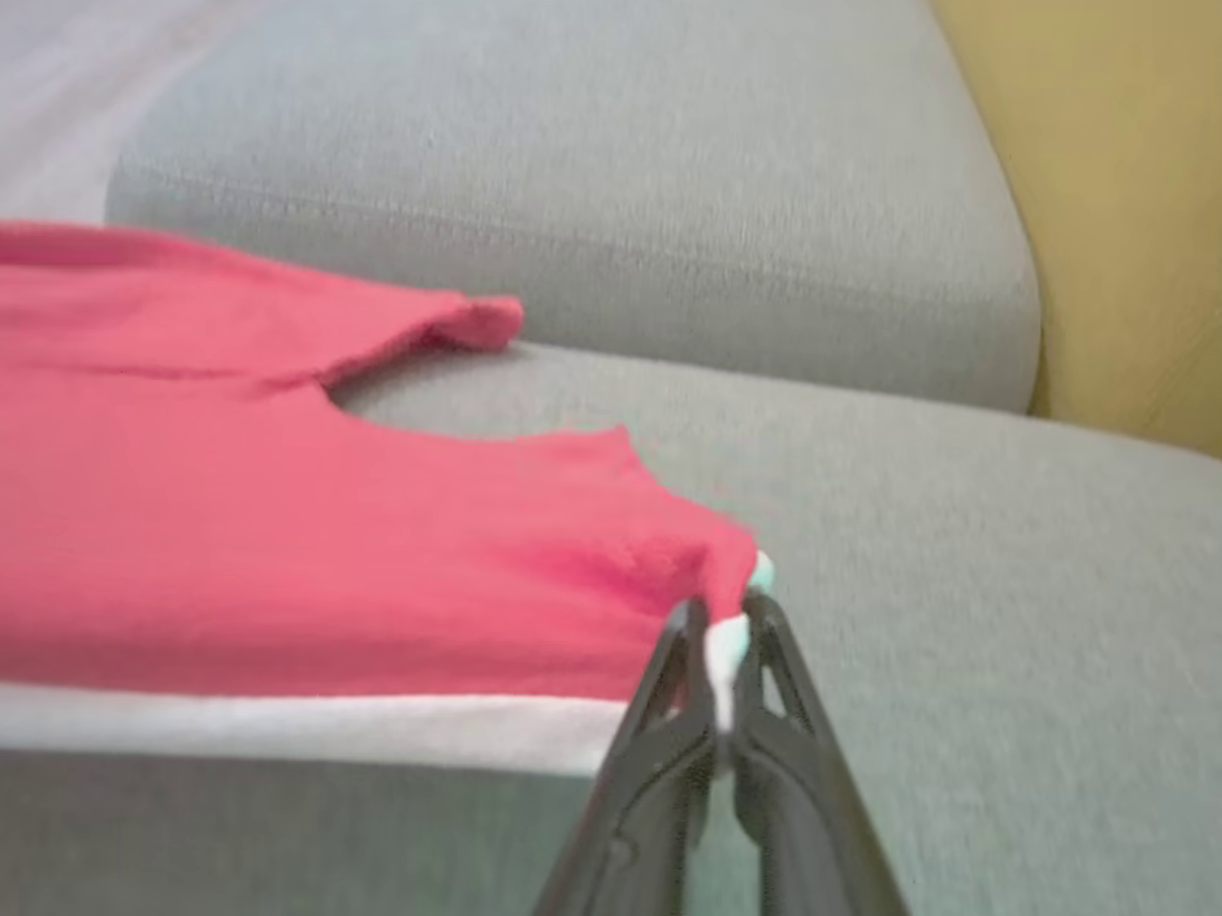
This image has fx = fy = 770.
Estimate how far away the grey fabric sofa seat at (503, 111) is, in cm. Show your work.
True span ≈ 50.2 cm
Edge pixels: (197, 68), (1004, 182)
Span in pixels = √((1004 − 197)² + (182 − 68)²) = 815 px
Depth = focal length × true span ÷ span in pixels = 770 × 50.2 ÷ 815 = 47.4 cm
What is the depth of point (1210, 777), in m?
0.211
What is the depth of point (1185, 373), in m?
0.413
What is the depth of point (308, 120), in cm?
40.7
